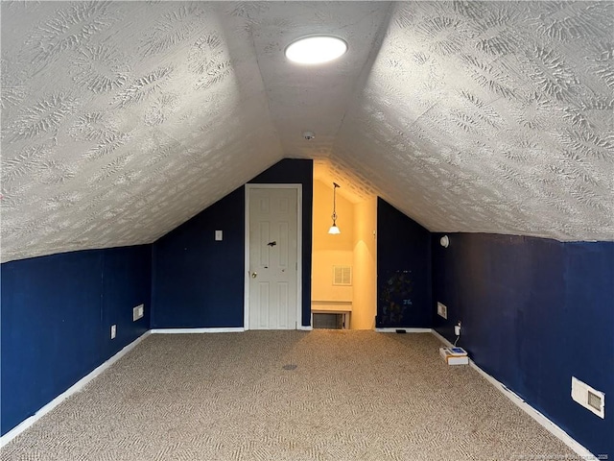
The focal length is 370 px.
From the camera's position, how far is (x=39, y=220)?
6.50 ft

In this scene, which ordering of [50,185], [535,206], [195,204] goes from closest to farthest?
[50,185]
[535,206]
[195,204]

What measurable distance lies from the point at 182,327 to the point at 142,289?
28.8 inches

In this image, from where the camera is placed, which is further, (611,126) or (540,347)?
(540,347)

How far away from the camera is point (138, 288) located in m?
4.30

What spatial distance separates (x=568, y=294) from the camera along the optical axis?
2.25 m

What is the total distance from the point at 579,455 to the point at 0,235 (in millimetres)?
3338

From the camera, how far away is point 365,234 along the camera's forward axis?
5.96m

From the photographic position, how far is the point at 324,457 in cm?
210

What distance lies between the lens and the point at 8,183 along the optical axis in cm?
149

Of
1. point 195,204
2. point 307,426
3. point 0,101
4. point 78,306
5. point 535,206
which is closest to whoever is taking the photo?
point 0,101

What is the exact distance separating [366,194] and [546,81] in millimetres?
3991

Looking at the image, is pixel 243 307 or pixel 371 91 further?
pixel 243 307

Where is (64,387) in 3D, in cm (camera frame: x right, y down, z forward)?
(-185, 120, 281)

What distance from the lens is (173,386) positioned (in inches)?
121

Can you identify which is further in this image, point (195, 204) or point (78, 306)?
point (195, 204)

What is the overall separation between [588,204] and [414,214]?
266cm

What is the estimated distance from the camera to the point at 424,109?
1.87 metres

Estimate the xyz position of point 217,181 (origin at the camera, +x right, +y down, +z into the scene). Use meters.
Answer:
(-0.93, -0.50, 3.79)

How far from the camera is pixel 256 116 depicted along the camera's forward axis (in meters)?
2.73

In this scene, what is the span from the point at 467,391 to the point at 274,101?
2708 mm

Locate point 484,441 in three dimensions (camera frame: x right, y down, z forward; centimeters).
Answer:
(109, 129, 225)

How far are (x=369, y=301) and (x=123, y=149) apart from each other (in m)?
4.24
